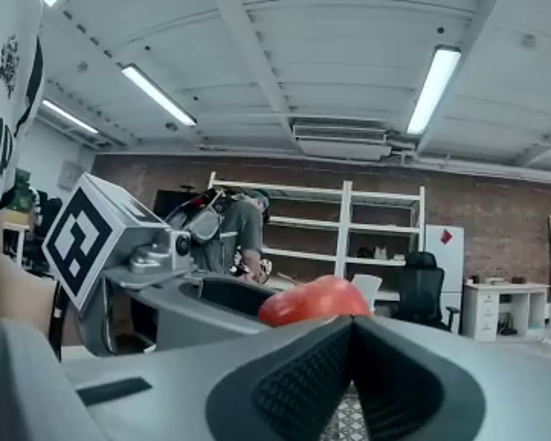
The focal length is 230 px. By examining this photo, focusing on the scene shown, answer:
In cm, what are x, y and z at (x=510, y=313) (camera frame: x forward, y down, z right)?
(187.1, 134.8, 286.3)

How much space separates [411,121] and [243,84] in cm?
176.8

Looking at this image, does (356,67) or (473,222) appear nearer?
(356,67)

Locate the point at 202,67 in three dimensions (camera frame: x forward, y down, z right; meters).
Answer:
(2.129, -1.486, -0.827)

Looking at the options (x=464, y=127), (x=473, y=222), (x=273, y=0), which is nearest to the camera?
(x=273, y=0)

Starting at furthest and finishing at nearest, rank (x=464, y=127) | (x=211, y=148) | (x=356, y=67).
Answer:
(x=211, y=148)
(x=464, y=127)
(x=356, y=67)

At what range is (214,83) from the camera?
2.35 metres

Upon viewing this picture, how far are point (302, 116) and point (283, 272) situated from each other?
193.5cm

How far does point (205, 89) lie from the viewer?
2.49 metres

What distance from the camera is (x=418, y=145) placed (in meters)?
2.36

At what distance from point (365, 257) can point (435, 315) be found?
986 mm

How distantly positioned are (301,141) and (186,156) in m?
2.29

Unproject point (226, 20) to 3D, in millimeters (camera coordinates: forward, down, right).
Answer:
(1321, -1334, -437)

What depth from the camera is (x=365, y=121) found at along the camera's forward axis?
233.1 centimetres

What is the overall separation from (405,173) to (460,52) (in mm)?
2061

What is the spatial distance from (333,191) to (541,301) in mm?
2973

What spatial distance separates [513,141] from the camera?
5.870 feet

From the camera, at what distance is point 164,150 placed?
4142 millimetres

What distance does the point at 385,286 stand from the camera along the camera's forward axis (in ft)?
8.24

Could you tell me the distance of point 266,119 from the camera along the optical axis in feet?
9.49

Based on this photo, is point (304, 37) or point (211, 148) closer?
point (304, 37)

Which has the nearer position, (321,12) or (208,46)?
(321,12)

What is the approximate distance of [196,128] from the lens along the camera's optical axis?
140.30 inches
